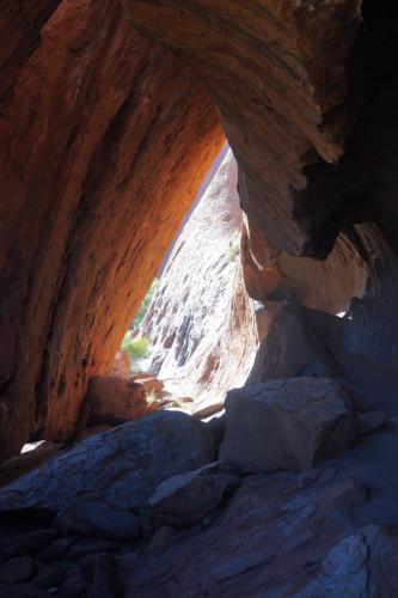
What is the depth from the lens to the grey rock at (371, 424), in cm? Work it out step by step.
Opposite edges: (358, 423), (385, 423)
True size across the line of sight ≈ 22.0 cm
Size in pixels = 385 - 358 = 27 px
Focal length ≈ 580 px
Depth = focal length × true size / size in pixels = 580 × 22.0 / 27 = 472.6 cm
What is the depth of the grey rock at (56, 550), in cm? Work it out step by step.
Opposite edges: (41, 560), (70, 538)
True size across the line of sight ≈ 24.9 cm
Size in pixels = √((70 - 41)² + (560 - 538)²) = 36 px
Depth = focal length × true size / size in pixels = 580 × 24.9 / 36 = 401.2 cm
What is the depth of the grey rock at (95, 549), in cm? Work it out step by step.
Opposite edges: (68, 550), (116, 543)
True size across the line of sight ≈ 33.2 cm
Size in pixels = √((116 - 68)² + (550 - 543)²) = 49 px
Depth = focal length × true size / size in pixels = 580 × 33.2 / 49 = 393.0 cm
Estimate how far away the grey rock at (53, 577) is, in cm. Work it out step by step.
Opposite edges: (37, 576), (66, 576)
True size across the line of sight ≈ 17.7 cm
Size in pixels = 66 - 37 = 29 px
Depth = focal length × true size / size in pixels = 580 × 17.7 / 29 = 354.0 cm
